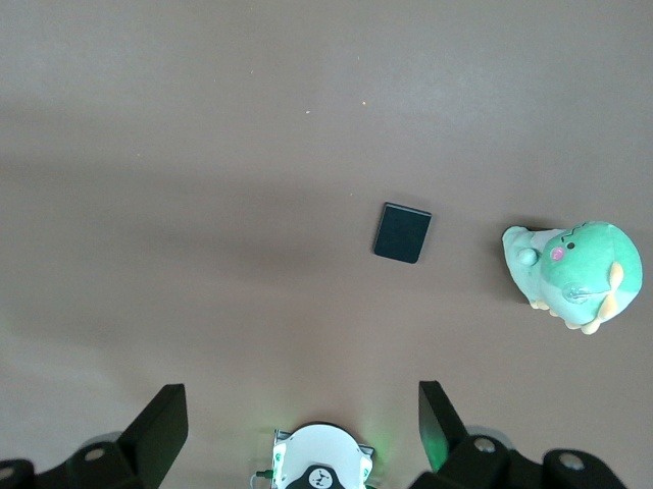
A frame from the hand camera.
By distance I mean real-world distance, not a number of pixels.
(1) how far the point at x=71, y=155 from the point at x=237, y=437
Solution: I'd say 0.583 m.
(2) camera to the point at x=237, y=437 distance pls
Solution: Around 0.760 m.
(3) Let me know the depth of the point at x=87, y=458.
Solution: 0.101 m from the camera.
(4) How far does the point at x=433, y=46 lie from the point of view of this shot?
Solution: About 0.542 m from the camera.
(5) At what distance from the camera does the point at x=71, y=155 appear?
Solution: 0.625 m from the camera.
(6) How far from the camera would you say the point at x=464, y=227 is?
Solution: I'd say 0.610 m.
